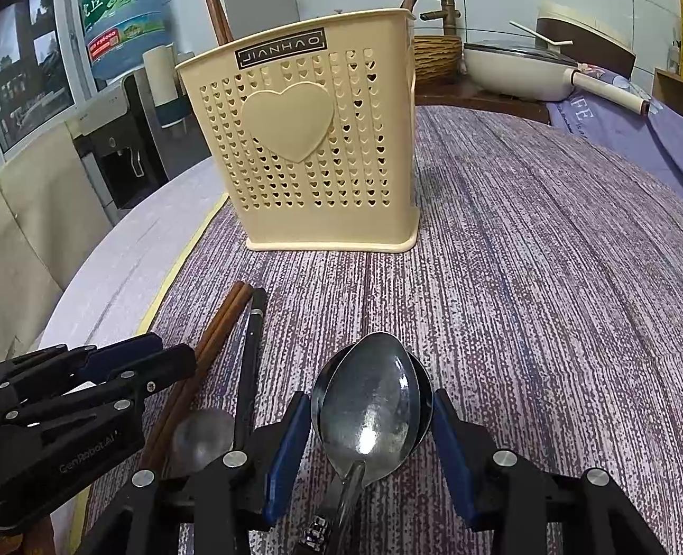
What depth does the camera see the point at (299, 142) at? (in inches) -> 7.1 in
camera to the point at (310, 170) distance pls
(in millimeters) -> 194 mm
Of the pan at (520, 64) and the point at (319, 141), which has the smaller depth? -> the point at (319, 141)
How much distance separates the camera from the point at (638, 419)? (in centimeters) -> 9.6 cm
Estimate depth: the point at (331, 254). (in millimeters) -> 230 mm
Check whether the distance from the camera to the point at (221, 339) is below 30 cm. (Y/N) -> Y
